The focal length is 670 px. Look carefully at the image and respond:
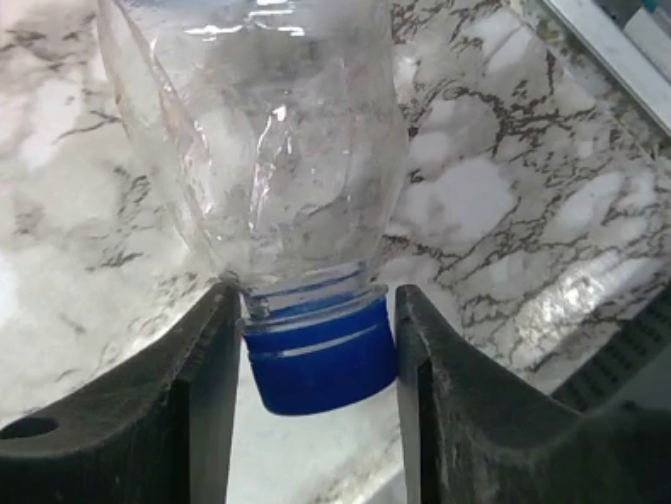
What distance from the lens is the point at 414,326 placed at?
11.4 cm

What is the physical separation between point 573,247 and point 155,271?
0.389 ft

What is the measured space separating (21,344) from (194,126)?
0.115 m

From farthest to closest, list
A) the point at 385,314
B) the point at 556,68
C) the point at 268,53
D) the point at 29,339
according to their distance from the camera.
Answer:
1. the point at 29,339
2. the point at 556,68
3. the point at 385,314
4. the point at 268,53

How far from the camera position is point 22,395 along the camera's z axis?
0.205 meters

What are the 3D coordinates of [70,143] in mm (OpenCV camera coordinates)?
(-76, -31, 191)

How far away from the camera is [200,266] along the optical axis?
0.193 meters

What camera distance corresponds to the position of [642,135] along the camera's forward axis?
0.664 ft

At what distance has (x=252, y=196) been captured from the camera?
128mm

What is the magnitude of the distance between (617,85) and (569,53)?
0.018 meters

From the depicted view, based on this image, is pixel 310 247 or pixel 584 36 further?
pixel 584 36

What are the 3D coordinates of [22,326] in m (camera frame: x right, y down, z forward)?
(-0.093, 0.022, 0.201)

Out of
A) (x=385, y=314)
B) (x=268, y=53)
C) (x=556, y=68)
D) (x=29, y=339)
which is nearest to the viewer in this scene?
(x=268, y=53)

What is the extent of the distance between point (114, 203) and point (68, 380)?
0.056 meters

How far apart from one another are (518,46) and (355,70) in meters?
0.069

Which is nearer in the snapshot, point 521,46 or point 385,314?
point 385,314

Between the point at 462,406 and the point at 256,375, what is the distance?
6.5cm

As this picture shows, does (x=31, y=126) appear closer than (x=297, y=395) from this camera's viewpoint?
No

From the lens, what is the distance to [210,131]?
0.409 feet

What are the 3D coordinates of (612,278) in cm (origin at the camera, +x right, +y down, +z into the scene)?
(7.7, 0.7, 18.4)

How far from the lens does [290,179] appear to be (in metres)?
0.128

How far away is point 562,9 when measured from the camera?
189 millimetres

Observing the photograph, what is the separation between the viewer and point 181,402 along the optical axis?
3.42 inches
